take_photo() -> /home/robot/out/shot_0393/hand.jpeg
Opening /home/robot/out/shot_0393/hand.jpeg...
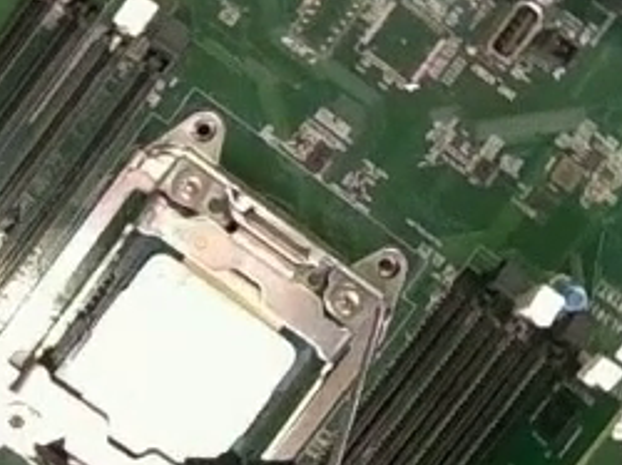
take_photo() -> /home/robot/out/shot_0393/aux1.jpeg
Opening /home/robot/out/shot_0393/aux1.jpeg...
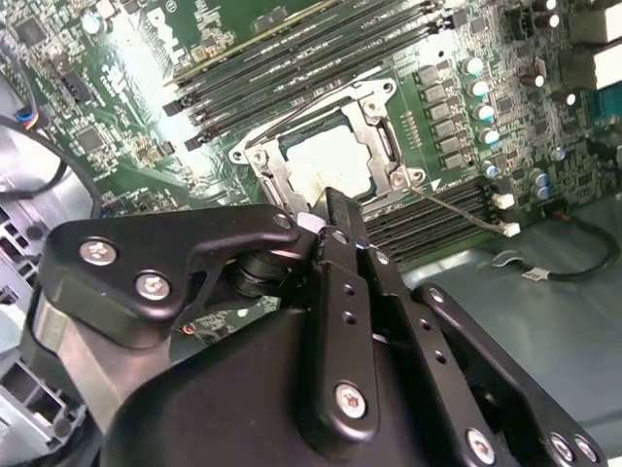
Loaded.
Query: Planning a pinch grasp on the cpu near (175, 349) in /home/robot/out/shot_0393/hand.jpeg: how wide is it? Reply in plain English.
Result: That'd be about 4.5 cm.
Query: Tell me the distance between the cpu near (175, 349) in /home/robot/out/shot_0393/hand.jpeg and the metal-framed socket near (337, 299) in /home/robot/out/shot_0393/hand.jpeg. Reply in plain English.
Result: My estimate is 4.0 cm.
